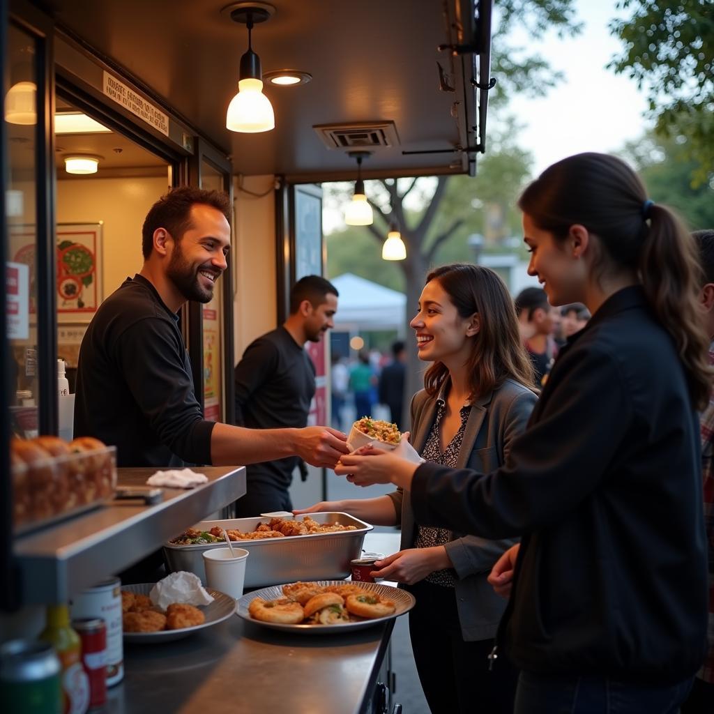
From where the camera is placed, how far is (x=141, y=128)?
4.14 metres

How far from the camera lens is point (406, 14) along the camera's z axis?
10.5ft

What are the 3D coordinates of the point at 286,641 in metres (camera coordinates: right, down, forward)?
(-0.21, 0.83, 2.51)

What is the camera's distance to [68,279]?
601cm

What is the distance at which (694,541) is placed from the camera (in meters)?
1.84

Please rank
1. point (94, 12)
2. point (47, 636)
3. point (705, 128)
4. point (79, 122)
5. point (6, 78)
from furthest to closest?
point (705, 128) > point (79, 122) > point (94, 12) > point (6, 78) > point (47, 636)

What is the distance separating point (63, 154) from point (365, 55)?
2.43 meters

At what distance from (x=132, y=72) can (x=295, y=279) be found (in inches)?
120

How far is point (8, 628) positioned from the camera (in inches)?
64.0

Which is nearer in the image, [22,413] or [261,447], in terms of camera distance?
[22,413]

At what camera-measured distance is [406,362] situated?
14.4m

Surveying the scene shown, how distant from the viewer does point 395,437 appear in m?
2.81

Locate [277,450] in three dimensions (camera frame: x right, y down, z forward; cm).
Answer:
(-29, 34, 312)

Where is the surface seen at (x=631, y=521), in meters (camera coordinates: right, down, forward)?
(0.58, 0.35, 1.82)

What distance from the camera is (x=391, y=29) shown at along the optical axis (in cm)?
336

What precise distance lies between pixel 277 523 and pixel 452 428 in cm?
75

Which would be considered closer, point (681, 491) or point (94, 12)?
point (681, 491)

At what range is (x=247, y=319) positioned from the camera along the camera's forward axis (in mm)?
6641

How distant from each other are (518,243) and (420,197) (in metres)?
17.2

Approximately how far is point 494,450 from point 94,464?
4.90 feet

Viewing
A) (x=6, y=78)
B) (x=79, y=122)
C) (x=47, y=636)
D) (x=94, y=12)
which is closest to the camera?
(x=47, y=636)

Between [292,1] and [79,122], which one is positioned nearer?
[292,1]

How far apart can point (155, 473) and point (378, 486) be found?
10.2 meters
